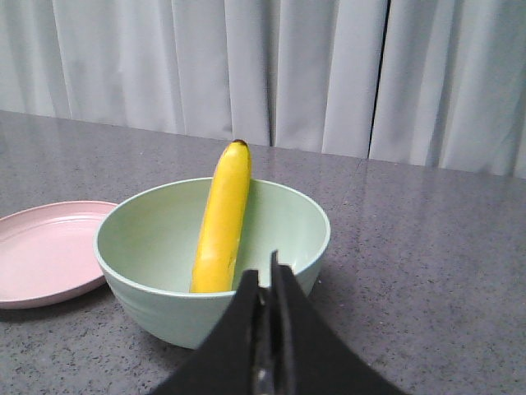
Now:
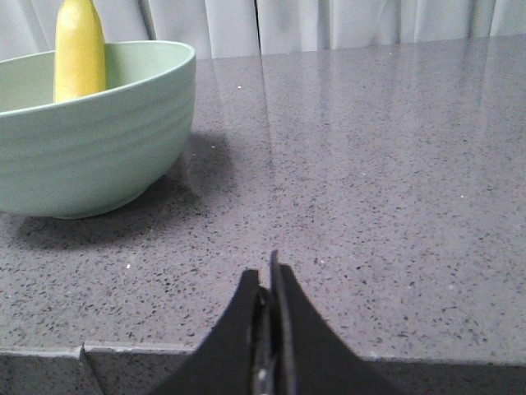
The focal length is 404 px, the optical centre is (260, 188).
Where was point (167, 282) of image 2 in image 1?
out of view
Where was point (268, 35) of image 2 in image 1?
[379, 143]
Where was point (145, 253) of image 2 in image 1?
out of view
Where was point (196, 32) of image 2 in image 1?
[312, 127]
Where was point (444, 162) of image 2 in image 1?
out of view
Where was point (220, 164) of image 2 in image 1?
[327, 309]
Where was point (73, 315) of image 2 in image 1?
out of view
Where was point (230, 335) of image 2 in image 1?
on the gripper
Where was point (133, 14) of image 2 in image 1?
[261, 104]
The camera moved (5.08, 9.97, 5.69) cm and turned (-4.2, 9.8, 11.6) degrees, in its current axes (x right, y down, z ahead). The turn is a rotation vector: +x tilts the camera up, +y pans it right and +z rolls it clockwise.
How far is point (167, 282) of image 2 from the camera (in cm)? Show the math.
Same point in image 1: out of view, so can't triangulate
Estimated depth ≈ 22.9 cm
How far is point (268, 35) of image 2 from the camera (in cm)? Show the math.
Same point in image 1: (379, 143)
Lens distortion: small
Without the rotation = (379, 143) rotated by (4.2, -9.8, -11.6) degrees = (294, 99)
Parallax in y = 99 - 35 = 64 px
Pixels from centre = 99 - 188 = -89 px
Depth = (focal length · move down - pixels from centre · move ahead) / parallax = (404 · 9.97 - (-89) · 5.69) / 64 = (4027.88 - (-506.41)) / 64 = 4534.29 / 64 = 70.8 cm
